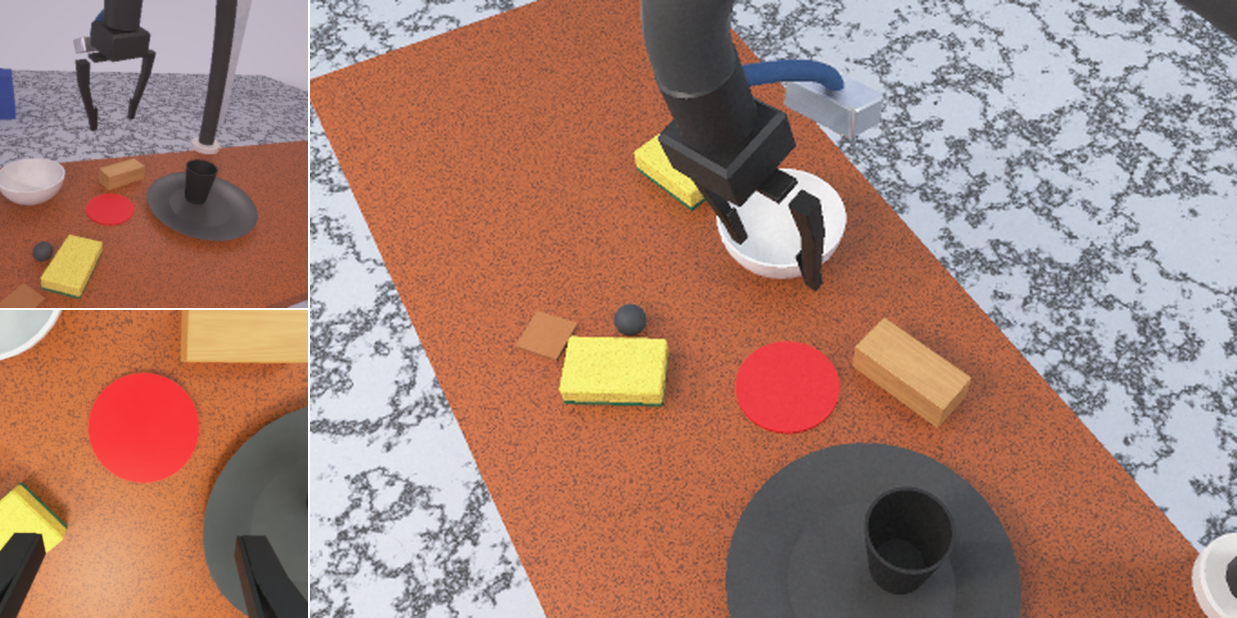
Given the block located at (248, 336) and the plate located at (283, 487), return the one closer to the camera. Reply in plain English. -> Between the block located at (248, 336) and the plate located at (283, 487), the one that comes first in depth is the block.
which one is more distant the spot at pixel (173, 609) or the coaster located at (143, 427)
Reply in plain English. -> Seen from the camera, of the spot at pixel (173, 609) and the coaster located at (143, 427) the further one is the spot at pixel (173, 609).
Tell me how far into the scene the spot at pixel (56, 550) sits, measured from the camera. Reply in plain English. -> The spot at pixel (56, 550) lies at roughly 0.340 m from the camera.
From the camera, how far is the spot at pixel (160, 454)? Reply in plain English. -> Looking through the camera, the spot at pixel (160, 454) is about 0.316 m away.
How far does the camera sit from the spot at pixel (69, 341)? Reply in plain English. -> The z-distance from the camera to the spot at pixel (69, 341) is 0.290 m.
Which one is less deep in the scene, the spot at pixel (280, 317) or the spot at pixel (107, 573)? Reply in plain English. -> In the depth comparison of the spot at pixel (280, 317) and the spot at pixel (107, 573), the closer one is the spot at pixel (280, 317).
